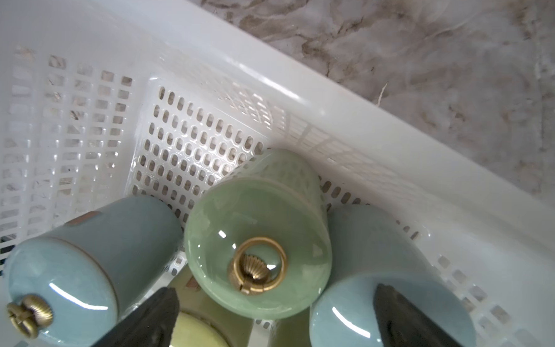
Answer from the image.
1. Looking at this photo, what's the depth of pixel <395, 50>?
0.157 metres
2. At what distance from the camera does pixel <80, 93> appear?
0.145 metres
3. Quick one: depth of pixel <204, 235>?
0.103 metres
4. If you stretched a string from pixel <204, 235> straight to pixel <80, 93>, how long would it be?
0.135 metres
